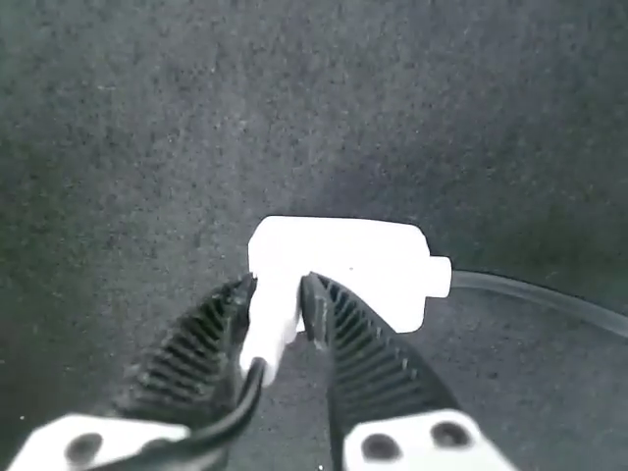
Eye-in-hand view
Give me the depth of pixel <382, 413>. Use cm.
8.5
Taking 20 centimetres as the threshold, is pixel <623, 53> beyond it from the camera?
No.
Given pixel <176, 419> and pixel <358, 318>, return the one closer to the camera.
pixel <176, 419>
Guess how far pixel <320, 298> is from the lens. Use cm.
12.0
